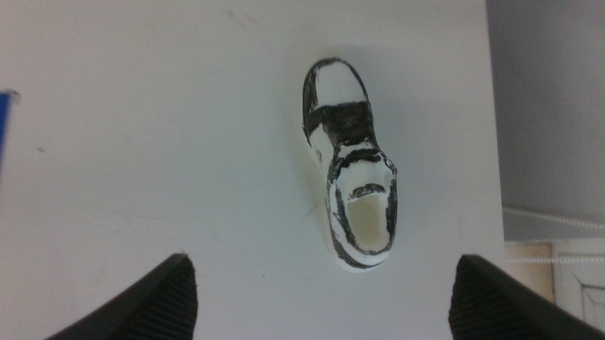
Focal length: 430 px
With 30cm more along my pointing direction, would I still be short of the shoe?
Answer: No
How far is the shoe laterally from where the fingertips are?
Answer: 2.5cm right
